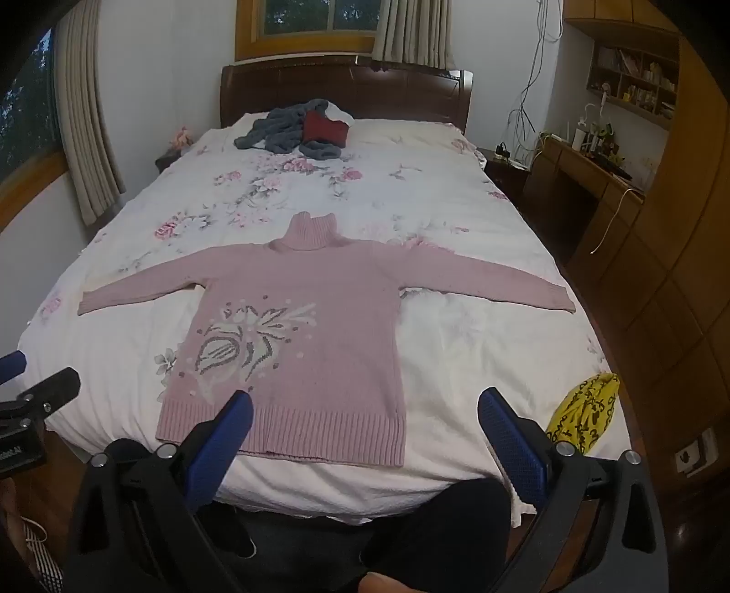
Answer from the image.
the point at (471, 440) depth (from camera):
37.2 centimeters
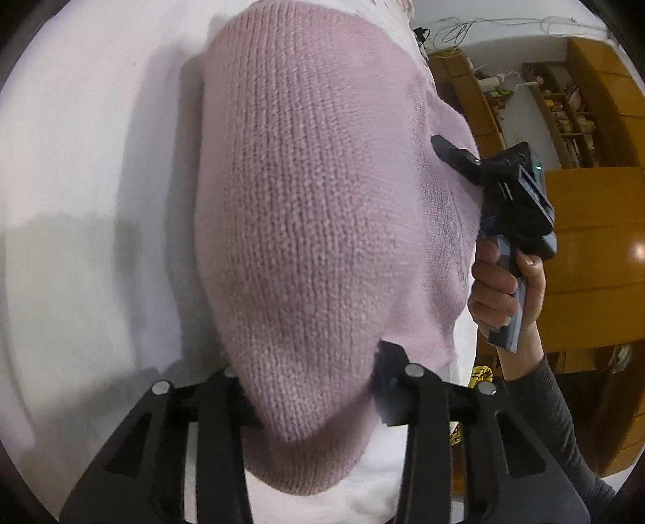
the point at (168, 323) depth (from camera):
7.5 centimeters
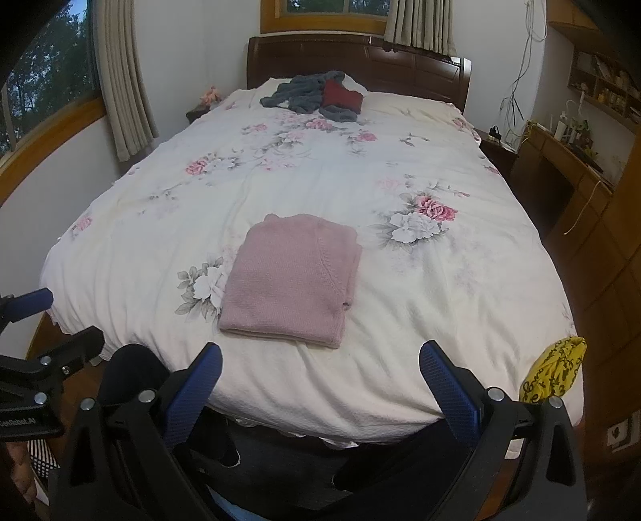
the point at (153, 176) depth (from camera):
72.2 centimeters
